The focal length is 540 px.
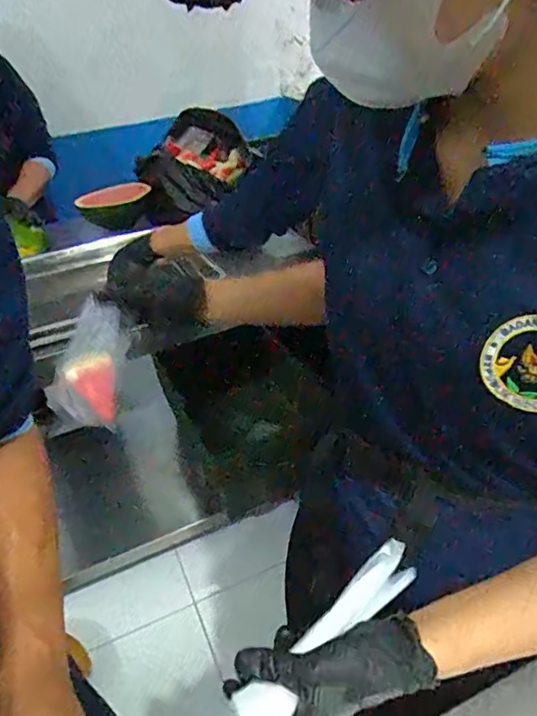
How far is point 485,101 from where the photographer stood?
31.0 cm

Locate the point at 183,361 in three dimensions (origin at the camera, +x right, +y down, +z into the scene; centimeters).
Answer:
(-25.5, 1.1, 161.8)

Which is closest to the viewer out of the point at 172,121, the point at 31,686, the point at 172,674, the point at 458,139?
the point at 31,686

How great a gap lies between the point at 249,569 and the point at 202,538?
0.188m

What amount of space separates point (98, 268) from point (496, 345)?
121.6 cm

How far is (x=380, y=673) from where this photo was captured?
1.249 ft

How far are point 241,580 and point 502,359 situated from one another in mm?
1363

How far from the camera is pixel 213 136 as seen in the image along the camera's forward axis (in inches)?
59.19

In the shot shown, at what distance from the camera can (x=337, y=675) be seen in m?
0.378

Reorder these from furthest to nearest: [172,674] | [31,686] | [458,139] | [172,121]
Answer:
[172,121]
[172,674]
[458,139]
[31,686]

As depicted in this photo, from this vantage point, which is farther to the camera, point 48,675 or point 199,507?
point 199,507

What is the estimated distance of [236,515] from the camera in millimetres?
1655

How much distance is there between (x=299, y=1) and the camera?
1.822 metres

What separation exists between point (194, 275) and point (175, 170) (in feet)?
0.991

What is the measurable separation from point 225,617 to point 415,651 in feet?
4.000

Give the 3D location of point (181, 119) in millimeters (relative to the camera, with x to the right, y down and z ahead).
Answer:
(-252, -691, 1571)

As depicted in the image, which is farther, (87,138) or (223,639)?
(87,138)

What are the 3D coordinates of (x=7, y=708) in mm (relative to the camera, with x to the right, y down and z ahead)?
(-132, 177, 274)

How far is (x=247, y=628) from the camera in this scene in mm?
1438

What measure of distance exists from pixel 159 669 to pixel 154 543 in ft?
1.154

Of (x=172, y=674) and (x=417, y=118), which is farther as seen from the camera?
(x=172, y=674)

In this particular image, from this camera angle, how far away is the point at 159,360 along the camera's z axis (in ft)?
5.454

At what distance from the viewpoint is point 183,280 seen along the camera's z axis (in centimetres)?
135.2
